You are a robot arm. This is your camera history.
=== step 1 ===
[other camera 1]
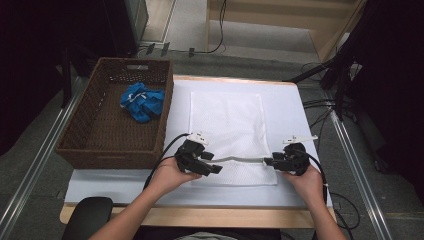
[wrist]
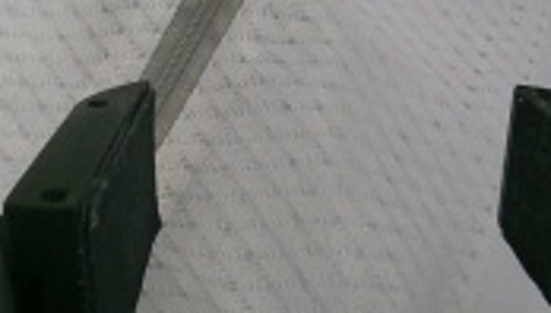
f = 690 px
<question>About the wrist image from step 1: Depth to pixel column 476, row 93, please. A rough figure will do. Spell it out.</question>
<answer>one hundred ninety-five millimetres</answer>
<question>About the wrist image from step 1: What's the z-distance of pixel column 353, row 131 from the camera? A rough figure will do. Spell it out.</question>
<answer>one hundred seventy-five millimetres</answer>
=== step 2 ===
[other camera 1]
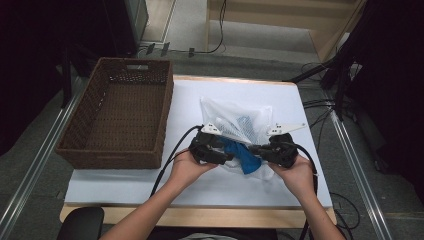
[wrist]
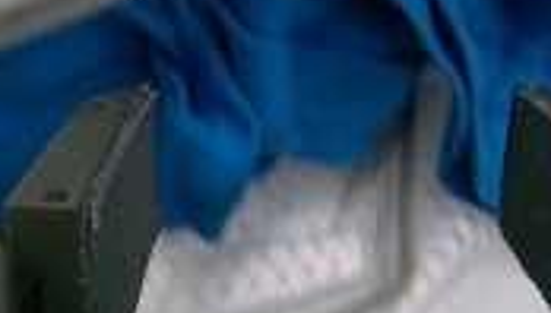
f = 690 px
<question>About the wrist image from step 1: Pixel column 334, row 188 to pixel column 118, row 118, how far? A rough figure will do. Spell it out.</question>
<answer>eighty-one millimetres</answer>
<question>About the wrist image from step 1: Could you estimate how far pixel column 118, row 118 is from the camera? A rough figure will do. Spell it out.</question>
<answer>ninety-four millimetres</answer>
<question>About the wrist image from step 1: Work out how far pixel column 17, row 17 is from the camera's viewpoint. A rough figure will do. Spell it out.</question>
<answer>one hundred fifty-four millimetres</answer>
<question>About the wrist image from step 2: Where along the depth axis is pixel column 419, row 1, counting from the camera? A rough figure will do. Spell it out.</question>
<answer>one hundred forty-three millimetres</answer>
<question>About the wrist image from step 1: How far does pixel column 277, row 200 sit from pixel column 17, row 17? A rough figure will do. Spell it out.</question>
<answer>seventy-three millimetres</answer>
